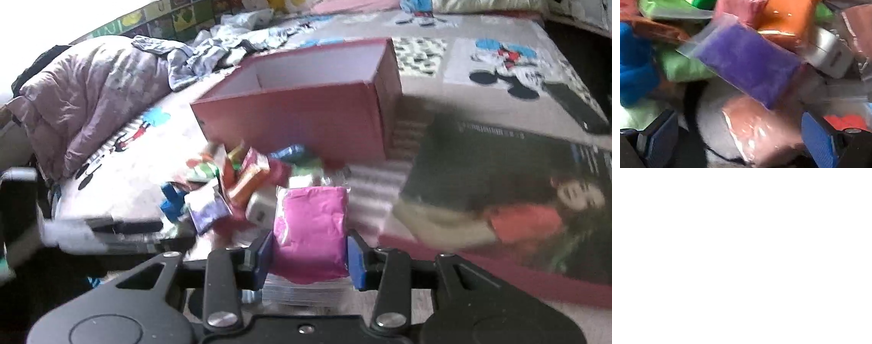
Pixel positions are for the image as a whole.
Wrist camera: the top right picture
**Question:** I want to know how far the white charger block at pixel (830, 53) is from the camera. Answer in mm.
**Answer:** around 209 mm

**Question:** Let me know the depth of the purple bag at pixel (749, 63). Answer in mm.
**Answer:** around 184 mm

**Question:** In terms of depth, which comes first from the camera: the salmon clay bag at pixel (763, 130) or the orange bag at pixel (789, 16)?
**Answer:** the salmon clay bag

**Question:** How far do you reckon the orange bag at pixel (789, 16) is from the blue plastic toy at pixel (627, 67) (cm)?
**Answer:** around 11.5 cm

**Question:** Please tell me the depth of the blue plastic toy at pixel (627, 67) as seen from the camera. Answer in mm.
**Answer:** around 178 mm

